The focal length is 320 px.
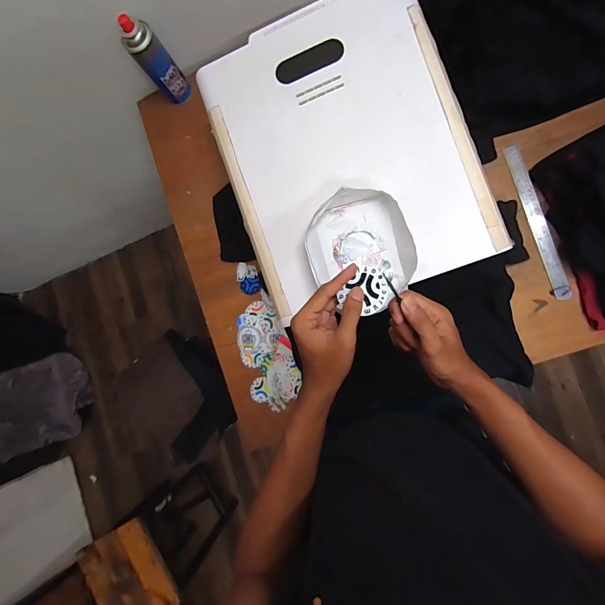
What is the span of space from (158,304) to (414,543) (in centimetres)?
161.7

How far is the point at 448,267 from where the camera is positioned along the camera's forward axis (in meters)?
0.533

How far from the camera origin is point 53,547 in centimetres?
133.5

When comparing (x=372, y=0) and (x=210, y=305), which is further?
(x=210, y=305)

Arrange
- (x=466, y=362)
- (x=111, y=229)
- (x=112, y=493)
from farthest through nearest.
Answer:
(x=111, y=229)
(x=112, y=493)
(x=466, y=362)

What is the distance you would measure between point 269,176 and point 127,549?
1.229 m

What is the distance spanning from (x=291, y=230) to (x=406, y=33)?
37.3 cm

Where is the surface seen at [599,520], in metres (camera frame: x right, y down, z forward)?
(0.293, 0.215, 0.321)

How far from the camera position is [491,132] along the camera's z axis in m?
0.658

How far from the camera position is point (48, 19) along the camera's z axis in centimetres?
142.6

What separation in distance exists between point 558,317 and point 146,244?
1.700m

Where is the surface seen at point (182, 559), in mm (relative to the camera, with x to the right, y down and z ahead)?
(-565, 1206, 1525)

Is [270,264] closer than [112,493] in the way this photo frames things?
Yes

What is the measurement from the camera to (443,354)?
0.365 meters

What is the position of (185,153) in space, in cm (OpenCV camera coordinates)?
(-29.0, -37.1, 80.9)

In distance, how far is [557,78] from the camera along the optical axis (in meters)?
0.574

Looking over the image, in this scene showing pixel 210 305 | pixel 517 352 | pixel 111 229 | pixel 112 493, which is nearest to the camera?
pixel 517 352

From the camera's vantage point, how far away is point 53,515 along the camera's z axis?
1.369 m

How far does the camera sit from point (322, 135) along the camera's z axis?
565 millimetres

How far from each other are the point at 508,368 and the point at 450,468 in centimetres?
35.1

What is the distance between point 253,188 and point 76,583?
1797 millimetres

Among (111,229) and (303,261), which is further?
(111,229)

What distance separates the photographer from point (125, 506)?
5.265ft
